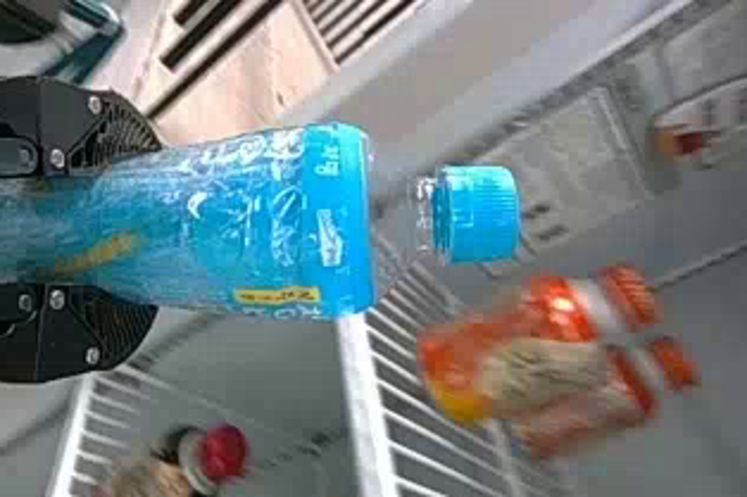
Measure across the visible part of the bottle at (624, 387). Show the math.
True size ≈ 12.4 cm
Opposite edges: (534, 453), (678, 348)
Apparent size = √((678 − 534)² + (453 − 348)²) = 178 px
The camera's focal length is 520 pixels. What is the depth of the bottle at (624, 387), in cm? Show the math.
Distance = focal length × true size / apparent size = 520 × 12.4 / 178 = 36.2 cm
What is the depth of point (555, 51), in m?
0.317
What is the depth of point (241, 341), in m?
0.492
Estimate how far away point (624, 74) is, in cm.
33.1
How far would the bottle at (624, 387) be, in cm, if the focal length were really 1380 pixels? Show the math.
Distance = focal length × true size / apparent size = 1380 × 12.4 / 178 = 96.1 cm
